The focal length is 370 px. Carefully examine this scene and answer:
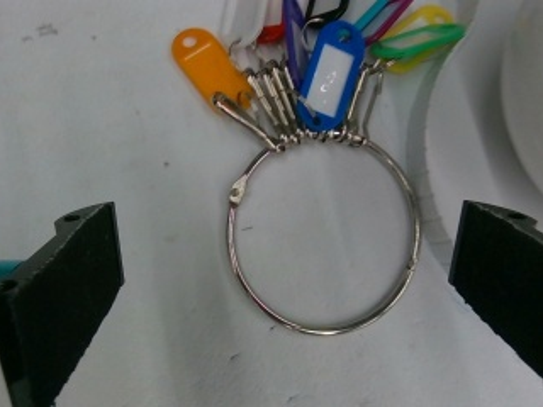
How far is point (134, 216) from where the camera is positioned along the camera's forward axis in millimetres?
153

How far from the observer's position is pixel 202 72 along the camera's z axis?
164 millimetres

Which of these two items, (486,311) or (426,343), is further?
(426,343)

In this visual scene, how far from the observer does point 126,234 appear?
151 mm

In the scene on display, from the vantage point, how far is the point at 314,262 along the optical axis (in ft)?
0.529

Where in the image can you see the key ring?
(323, 243)

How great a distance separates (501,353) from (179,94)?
0.183 m

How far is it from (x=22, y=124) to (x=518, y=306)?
18.3 centimetres

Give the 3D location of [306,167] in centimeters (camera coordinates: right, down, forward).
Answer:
(1.5, -1.6, 16.8)

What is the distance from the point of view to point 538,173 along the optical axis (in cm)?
13.9

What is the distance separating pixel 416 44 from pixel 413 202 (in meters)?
0.071

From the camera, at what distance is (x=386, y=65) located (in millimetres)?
169

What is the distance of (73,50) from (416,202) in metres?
0.169

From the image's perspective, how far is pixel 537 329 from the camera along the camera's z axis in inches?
2.95

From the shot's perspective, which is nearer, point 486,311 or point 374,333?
point 486,311

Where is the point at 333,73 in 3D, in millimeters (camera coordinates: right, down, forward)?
(26, -55, 159)

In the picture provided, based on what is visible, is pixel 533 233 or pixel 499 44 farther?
pixel 499 44

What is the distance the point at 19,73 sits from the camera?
0.154 meters
